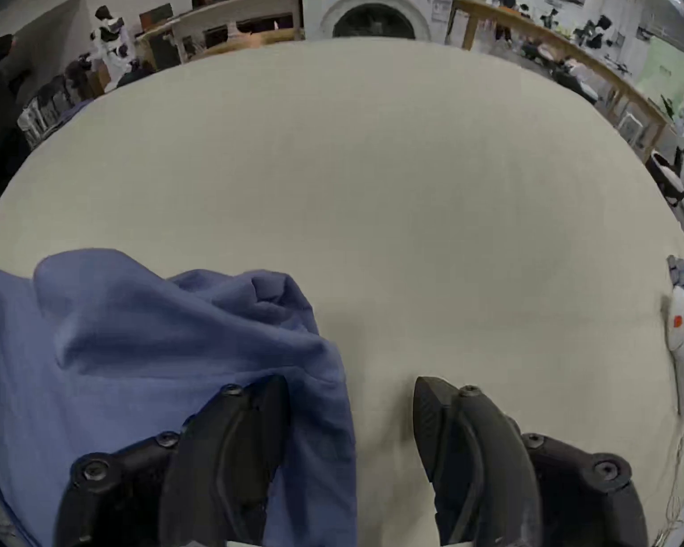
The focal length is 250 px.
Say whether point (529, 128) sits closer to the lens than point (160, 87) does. Yep.
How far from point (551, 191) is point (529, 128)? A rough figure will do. 13 cm.
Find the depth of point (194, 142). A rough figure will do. 27 cm.
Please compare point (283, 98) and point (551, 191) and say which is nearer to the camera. Point (551, 191).
